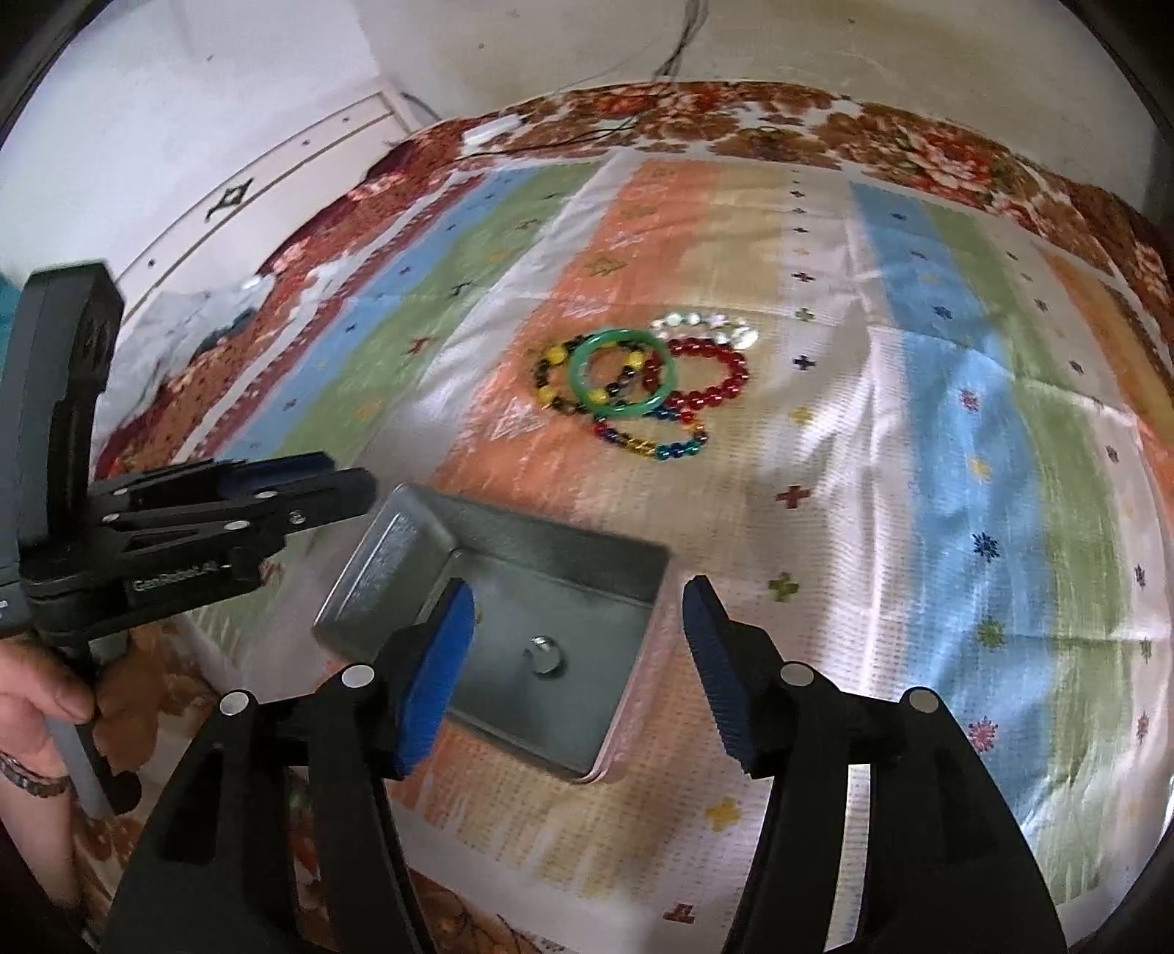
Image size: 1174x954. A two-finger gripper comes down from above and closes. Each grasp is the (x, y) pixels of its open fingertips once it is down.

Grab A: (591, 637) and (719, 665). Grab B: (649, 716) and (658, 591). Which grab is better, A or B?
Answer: A

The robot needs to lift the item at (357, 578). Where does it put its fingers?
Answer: [[482, 578], [523, 496]]

